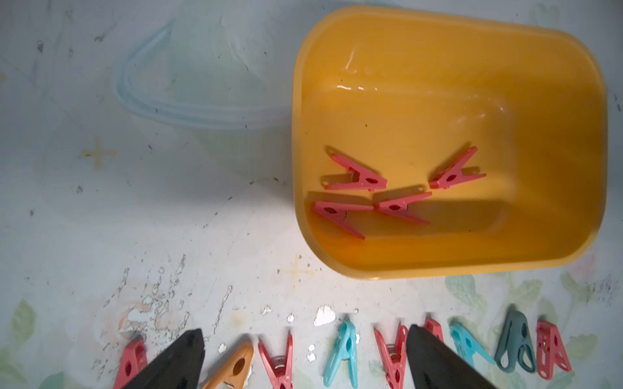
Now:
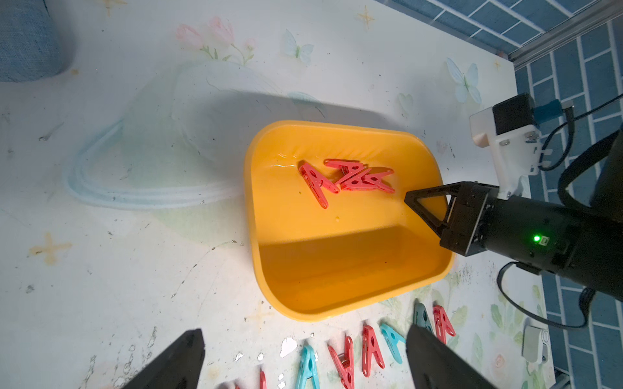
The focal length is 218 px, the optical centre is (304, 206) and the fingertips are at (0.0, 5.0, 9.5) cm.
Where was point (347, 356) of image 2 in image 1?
[398, 349]
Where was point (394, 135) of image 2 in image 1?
[534, 34]
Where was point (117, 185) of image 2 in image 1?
[161, 96]
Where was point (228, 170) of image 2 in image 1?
[280, 93]
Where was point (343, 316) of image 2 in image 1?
[400, 299]
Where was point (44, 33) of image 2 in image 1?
out of view
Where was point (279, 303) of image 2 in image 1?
[323, 253]
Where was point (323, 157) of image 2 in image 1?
[406, 77]
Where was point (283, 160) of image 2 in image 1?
[350, 80]
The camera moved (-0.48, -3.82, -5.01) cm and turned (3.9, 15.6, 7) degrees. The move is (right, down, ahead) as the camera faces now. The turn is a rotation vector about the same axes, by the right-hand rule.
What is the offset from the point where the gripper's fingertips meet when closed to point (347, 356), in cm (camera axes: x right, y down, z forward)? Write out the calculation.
In image 1: (398, 349)
Lens distortion: small
Corrected for the turn = (398, 349) rotated by (-3.9, -15.6, -7) degrees = (353, 349)
Parallax in y = 349 - 356 = -7 px, too small to triangulate
Depth ≈ 27.1 cm
Right of the camera ≈ 5.3 cm
Down from the camera ≈ 17.3 cm
Offset = (right, down, depth) - fingertips = (5.3, 17.3, 27.1) - (0.0, 5.0, 9.5) = (5.3, 12.3, 17.6) cm
Is that point where the fingertips would close? no
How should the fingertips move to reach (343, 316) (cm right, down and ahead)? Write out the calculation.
In image 1: (400, 299)
Lens distortion: small, but non-square pixels can throw off triangulation
Depth ≈ 28.0 cm
Right of the camera ≈ 5.0 cm
Down from the camera ≈ 13.1 cm
Offset = (right, down, depth) - fingertips = (5.0, 13.1, 28.0) - (0.0, 5.0, 9.5) = (5.0, 8.1, 18.5) cm
Is that point where the fingertips would close? no
